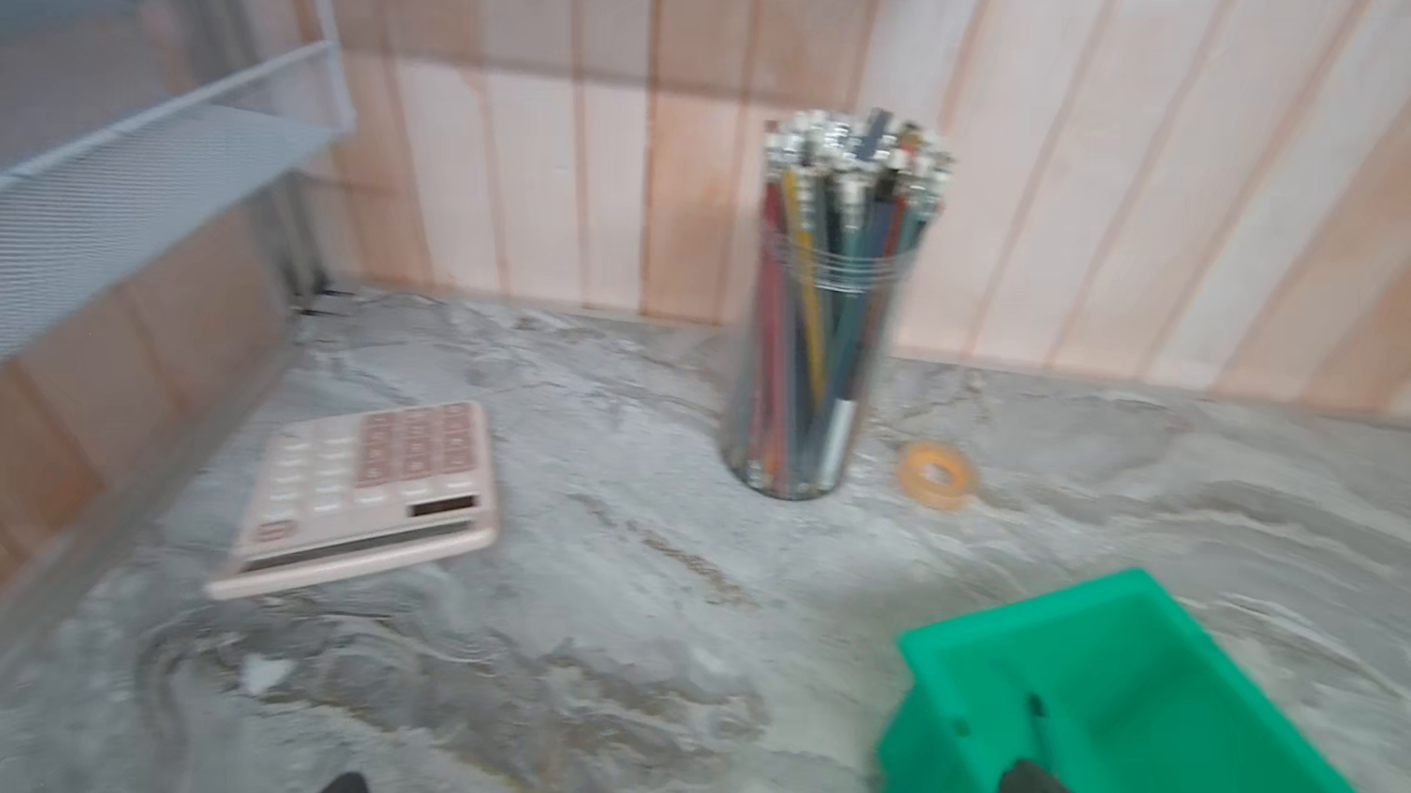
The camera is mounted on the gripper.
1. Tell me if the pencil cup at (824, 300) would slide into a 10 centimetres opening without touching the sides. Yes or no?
Yes
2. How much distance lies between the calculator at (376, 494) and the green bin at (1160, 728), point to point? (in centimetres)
37.6 centimetres
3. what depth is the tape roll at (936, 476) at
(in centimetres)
39.4 centimetres
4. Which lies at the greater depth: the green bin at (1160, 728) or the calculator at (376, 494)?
The calculator
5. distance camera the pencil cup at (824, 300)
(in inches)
11.9 inches
